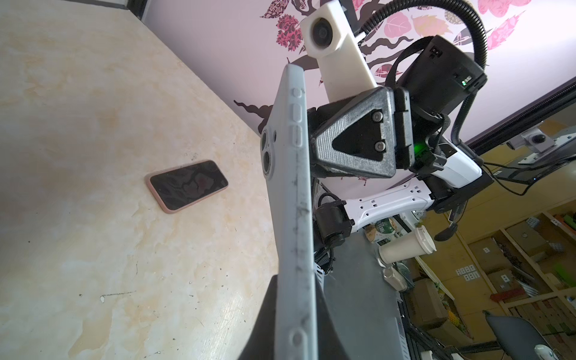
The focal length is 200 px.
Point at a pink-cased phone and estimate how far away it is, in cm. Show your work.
Location: (188, 185)
Edge pixels: (154, 197), (218, 167)
Size in the image = √((218 - 154)² + (197 - 167)²) = 71 px
Physical size ≈ 14.5 cm
Distance = focal length · physical size / size in the image = 200 · 14.5 / 71 = 40.8 cm
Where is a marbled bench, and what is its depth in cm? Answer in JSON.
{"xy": [93, 249], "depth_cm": 25.7}
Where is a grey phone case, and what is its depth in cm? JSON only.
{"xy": [296, 203], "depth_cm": 6.9}
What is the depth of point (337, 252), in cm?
62.3
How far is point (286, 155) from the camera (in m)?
0.079
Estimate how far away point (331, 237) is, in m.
0.448
